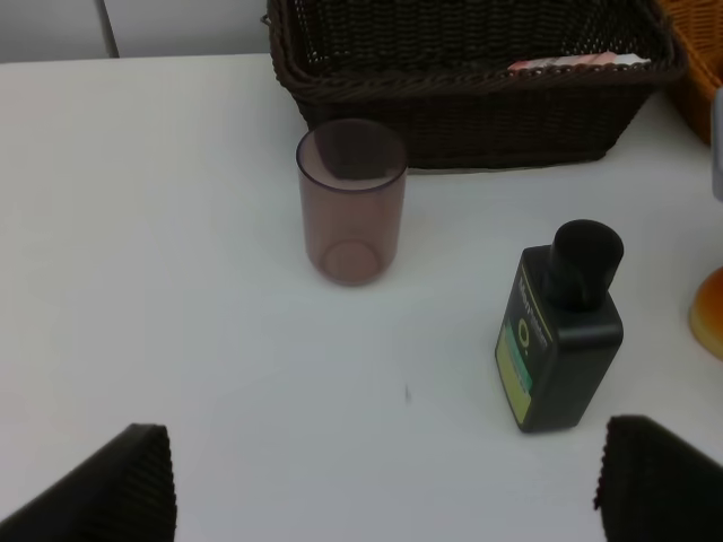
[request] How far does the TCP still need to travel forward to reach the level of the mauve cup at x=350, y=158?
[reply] ~0.329m
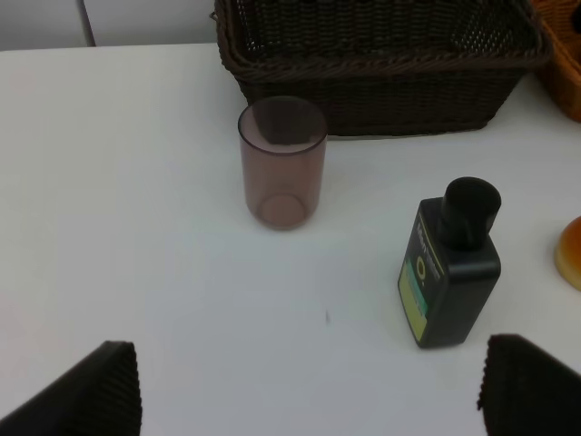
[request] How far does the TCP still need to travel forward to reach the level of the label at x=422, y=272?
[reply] ~0.227m
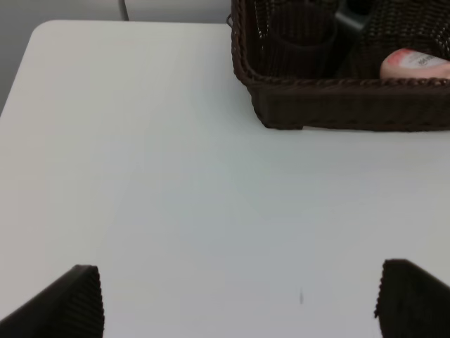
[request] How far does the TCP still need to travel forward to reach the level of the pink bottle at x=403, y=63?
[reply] ~0.390m
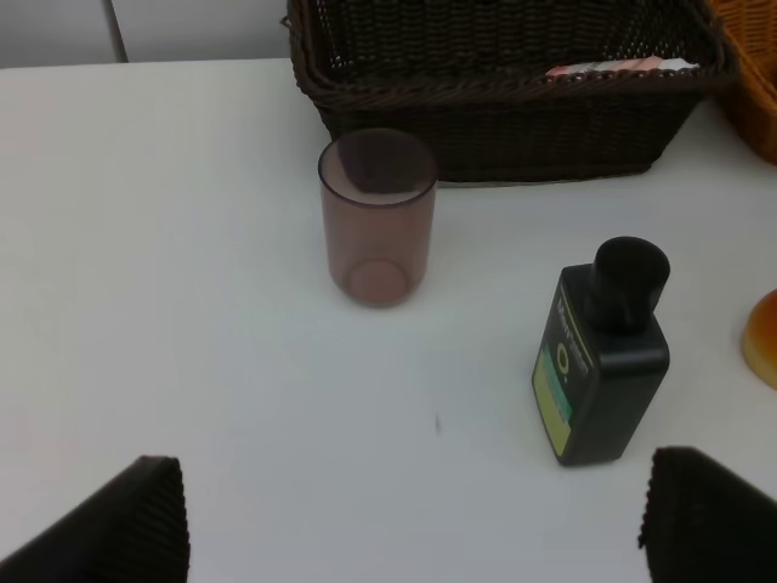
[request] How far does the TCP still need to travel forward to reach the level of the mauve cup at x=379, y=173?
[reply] ~0.329m
